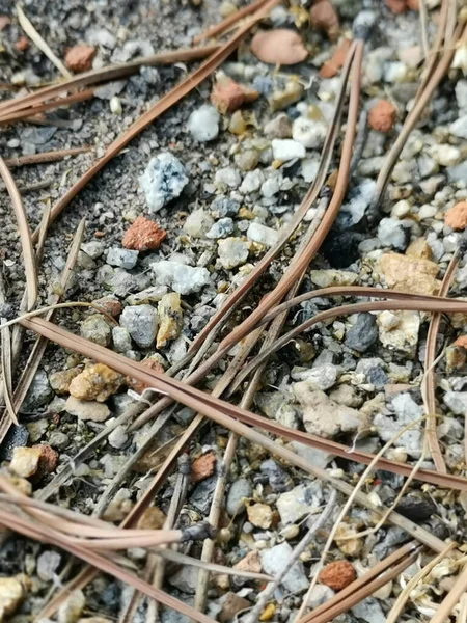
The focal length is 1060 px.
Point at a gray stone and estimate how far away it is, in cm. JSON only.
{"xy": [326, 412], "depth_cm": 17.0}
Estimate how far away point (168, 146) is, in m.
0.200
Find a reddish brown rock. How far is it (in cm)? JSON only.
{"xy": [278, 47], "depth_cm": 20.9}
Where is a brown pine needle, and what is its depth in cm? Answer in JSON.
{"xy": [40, 42], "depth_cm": 20.7}
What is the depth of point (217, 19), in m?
0.212
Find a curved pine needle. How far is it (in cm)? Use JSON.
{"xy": [432, 370], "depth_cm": 17.7}
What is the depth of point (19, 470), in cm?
16.4
